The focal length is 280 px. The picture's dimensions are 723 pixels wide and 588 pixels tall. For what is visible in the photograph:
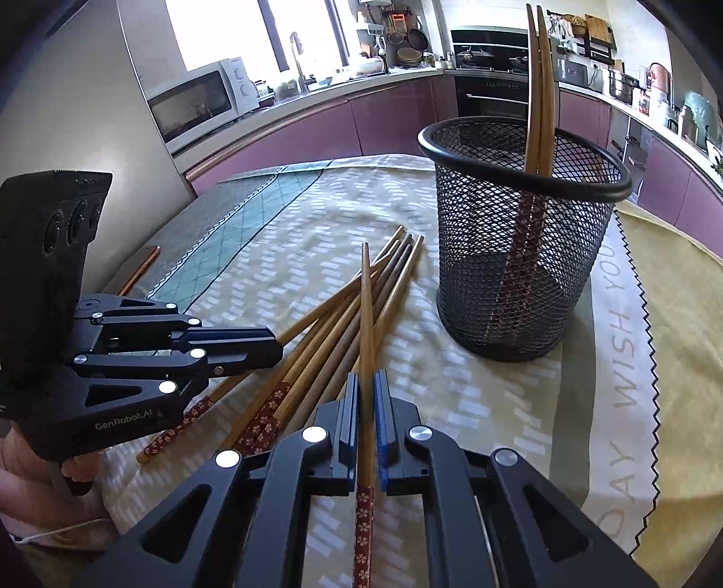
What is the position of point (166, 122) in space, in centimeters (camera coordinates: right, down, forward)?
(-57.5, -55.7, 51.1)

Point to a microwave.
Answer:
(199, 100)

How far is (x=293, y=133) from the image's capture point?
71.5 cm

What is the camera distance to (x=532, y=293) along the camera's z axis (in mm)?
92

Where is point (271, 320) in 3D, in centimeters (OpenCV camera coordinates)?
(-6.1, 0.5, 17.9)

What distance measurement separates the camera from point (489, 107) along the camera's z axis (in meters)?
1.54

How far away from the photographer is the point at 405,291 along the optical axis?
17.0 centimetres

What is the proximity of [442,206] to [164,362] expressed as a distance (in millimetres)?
135

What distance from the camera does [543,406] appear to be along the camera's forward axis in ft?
0.35

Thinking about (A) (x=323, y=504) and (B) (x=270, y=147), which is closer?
(A) (x=323, y=504)

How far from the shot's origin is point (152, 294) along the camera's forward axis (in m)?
0.24

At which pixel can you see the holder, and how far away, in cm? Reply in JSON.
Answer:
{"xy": [524, 235], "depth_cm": 7.6}

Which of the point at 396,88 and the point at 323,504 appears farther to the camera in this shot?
the point at 396,88

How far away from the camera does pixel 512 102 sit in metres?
1.40

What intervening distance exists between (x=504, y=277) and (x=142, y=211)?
0.56m

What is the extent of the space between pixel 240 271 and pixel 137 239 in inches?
13.88

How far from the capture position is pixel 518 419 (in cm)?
10.4

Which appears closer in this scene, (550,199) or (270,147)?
(550,199)
